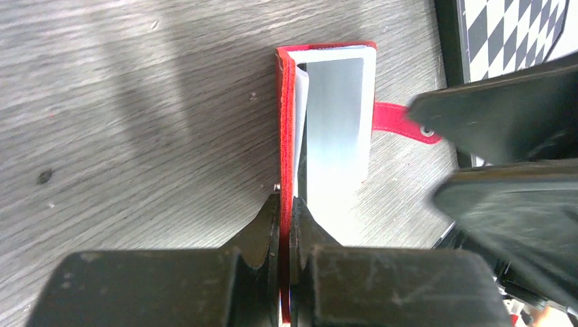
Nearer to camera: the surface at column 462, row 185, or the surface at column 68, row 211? The surface at column 462, row 185.
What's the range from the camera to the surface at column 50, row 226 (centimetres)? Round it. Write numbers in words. Eleven centimetres.
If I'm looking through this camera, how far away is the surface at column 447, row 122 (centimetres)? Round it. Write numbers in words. Fifteen centimetres.
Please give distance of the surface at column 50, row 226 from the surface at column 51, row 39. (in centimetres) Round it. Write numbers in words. Seven centimetres.
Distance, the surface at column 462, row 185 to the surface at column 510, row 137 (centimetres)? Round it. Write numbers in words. Nine centimetres.
